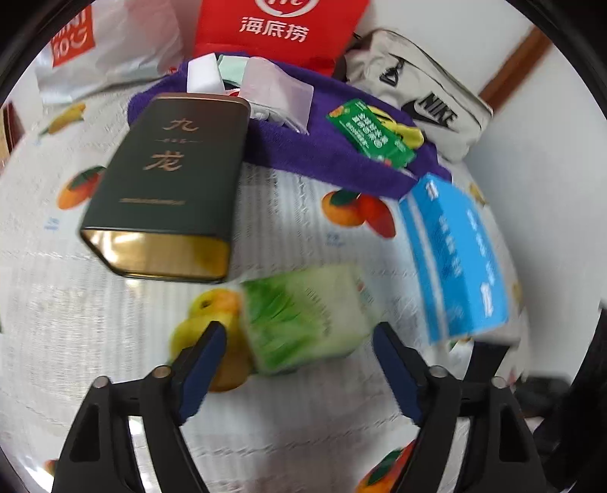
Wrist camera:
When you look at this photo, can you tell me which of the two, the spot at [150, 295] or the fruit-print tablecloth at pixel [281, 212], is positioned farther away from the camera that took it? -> fruit-print tablecloth at pixel [281, 212]
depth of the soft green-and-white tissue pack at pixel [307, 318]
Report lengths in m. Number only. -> 0.127
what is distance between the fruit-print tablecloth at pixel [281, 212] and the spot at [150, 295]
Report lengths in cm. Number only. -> 11.4
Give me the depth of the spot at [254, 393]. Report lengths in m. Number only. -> 0.120
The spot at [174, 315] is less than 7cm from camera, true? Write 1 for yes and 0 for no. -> 0
